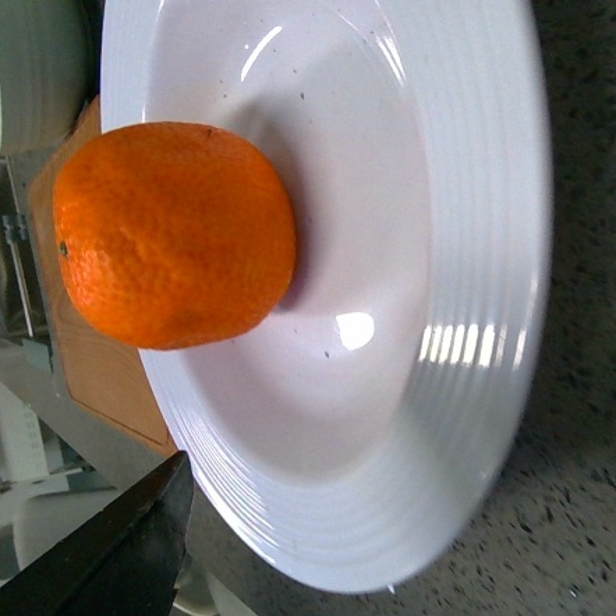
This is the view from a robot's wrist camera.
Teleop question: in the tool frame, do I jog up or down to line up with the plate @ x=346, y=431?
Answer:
down
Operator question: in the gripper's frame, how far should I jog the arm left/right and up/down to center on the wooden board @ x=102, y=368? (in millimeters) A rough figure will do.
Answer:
216 mm left / 168 mm down
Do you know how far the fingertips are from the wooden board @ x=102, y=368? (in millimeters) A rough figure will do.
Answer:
400 mm
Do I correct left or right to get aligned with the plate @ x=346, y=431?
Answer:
left
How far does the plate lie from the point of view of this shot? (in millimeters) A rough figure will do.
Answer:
169 mm
